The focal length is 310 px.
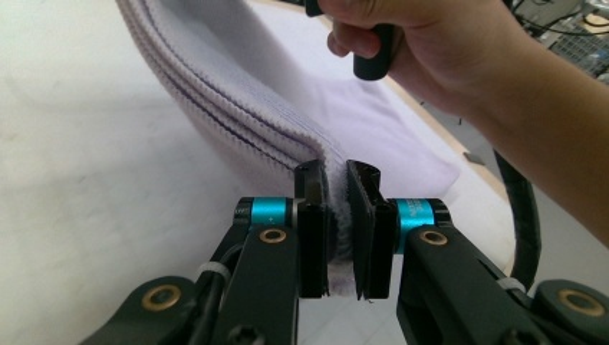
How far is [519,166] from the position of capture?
0.181 m

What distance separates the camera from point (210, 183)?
0.220 metres

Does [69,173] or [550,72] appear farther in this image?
[69,173]

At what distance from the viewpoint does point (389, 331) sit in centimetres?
20.9

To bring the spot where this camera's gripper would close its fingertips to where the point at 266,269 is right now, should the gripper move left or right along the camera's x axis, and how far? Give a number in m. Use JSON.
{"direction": "left", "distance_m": 0.017}

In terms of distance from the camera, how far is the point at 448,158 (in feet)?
1.463

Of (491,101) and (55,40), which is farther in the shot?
(55,40)

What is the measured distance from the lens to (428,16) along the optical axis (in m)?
0.138

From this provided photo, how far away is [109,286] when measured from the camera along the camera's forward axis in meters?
0.150

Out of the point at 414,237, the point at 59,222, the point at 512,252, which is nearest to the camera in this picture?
the point at 414,237

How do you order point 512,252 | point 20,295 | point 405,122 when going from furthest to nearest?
point 405,122, point 512,252, point 20,295

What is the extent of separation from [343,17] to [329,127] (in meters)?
0.202

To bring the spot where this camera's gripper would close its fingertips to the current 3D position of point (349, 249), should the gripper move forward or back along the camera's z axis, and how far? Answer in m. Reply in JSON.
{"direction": "back", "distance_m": 0.021}

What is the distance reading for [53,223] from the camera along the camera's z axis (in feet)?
0.516

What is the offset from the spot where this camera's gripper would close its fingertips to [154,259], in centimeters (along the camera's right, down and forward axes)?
(-9.1, 4.0, 5.5)

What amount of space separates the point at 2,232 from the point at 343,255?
0.532ft

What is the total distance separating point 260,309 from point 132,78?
26.1 centimetres

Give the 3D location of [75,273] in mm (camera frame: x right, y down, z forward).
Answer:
(-109, 48, 147)

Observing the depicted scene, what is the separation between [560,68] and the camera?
0.153 meters

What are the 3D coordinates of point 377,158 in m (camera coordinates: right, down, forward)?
(0.081, -0.016, 0.351)

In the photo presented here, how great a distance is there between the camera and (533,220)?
0.634ft

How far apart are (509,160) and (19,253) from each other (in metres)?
0.261

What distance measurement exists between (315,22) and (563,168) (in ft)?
1.655

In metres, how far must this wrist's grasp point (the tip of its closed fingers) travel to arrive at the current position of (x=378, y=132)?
0.301

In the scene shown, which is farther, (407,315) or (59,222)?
(59,222)

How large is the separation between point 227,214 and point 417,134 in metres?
0.334

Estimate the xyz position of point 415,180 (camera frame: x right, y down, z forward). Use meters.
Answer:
(0.128, 0.009, 0.360)
